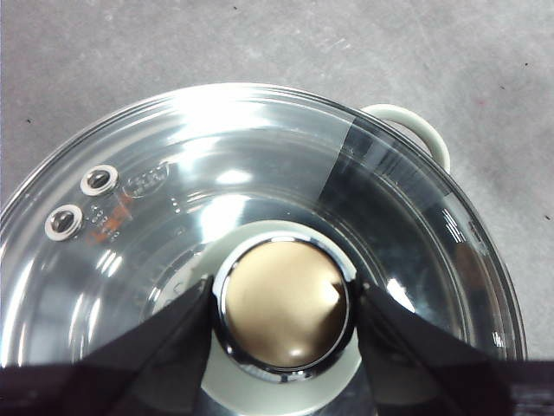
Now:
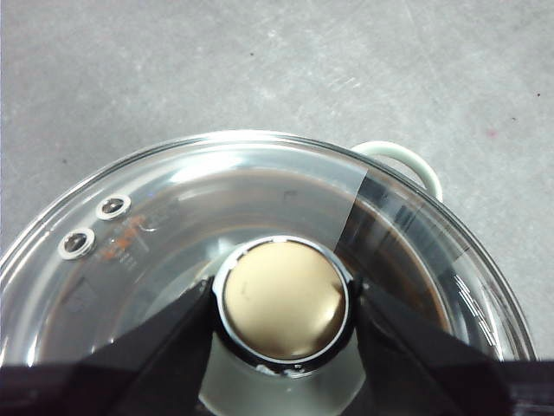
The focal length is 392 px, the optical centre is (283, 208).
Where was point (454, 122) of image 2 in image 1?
[445, 89]
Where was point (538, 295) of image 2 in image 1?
[523, 264]
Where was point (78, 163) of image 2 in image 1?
[44, 123]
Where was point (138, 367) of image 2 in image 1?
on the gripper
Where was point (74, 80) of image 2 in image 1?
[35, 29]
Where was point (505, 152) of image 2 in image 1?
[493, 121]
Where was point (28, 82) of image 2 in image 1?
out of view
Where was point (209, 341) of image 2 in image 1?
on the gripper
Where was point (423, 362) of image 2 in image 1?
on the gripper
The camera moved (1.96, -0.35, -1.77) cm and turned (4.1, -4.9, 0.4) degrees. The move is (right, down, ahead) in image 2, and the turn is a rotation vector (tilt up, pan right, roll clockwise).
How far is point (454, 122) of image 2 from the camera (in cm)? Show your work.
Match in image 1: (445, 89)
Lens distortion: small
Without the rotation = (445, 89) rotated by (-4.1, 4.9, -0.4) degrees = (481, 114)
Disparity in x = 481 − 454 = 27 px
Pixels from centre = 481 − 283 = 198 px
Depth = (focal length × move right − pixels from centre × move ahead) / disparity = (392 × 1.96 − 198 × (-1.77)) / 27 = (768.32 − (-350.46)) / 27 = 1118.78 / 27 = 41.4 cm
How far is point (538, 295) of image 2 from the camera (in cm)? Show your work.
Match in image 1: (523, 264)
Lens distortion: small
Without the rotation = (523, 264) rotated by (-4.1, 4.9, -0.4) degrees = (576, 295)
Disparity in x = 576 − 538 = 38 px
Pixels from centre = 576 − 283 = 293 px
Depth = (focal length × move right − pixels from centre × move ahead) / disparity = (392 × 1.96 − 293 × (-1.77)) / 38 = (768.32 − (-518.61)) / 38 = 1286.93 / 38 = 33.9 cm
